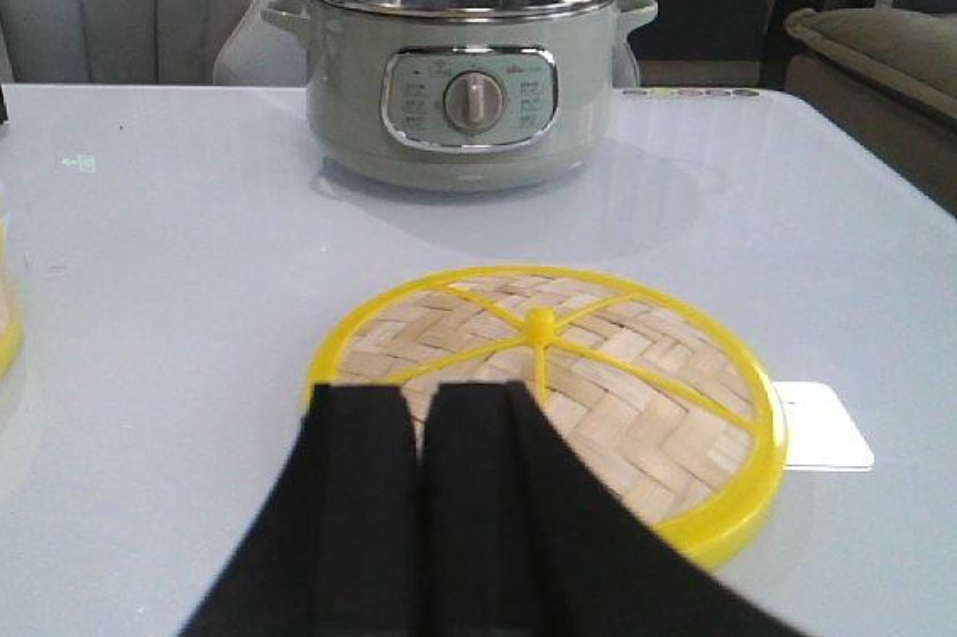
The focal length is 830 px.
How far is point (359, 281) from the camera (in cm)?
51.3
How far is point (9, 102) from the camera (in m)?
0.829
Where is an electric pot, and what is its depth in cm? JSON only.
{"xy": [459, 54], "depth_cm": 54.8}
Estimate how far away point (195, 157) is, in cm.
69.9
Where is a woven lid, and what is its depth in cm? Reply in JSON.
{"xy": [646, 387], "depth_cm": 36.3}
